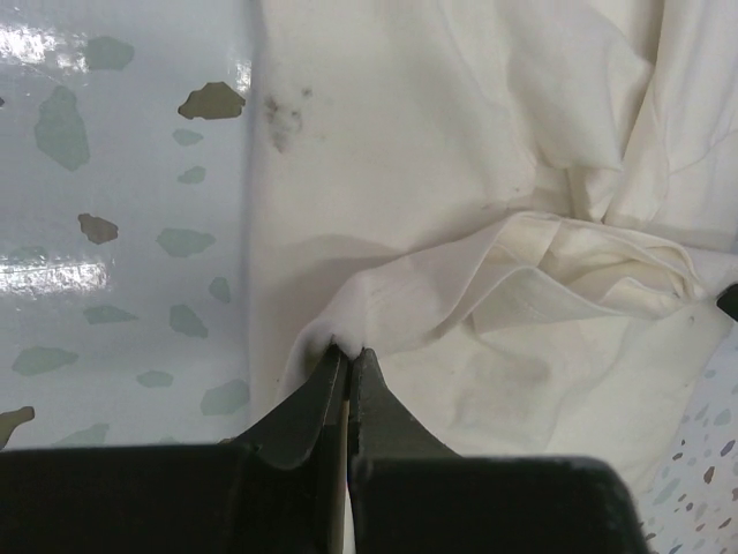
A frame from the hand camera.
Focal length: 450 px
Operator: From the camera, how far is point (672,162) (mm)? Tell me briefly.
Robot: Point (672,162) sits 197 millimeters from the camera.
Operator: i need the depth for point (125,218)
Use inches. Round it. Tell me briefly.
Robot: From where the picture was taken, point (125,218) is about 5 inches away.
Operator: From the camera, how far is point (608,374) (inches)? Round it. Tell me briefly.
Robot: The camera sees point (608,374) at a depth of 9 inches.
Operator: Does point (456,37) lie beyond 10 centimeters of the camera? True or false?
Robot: true
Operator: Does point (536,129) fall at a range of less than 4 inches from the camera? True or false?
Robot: false
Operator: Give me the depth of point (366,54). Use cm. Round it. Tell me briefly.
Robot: The distance between the lens and point (366,54) is 15 centimeters.
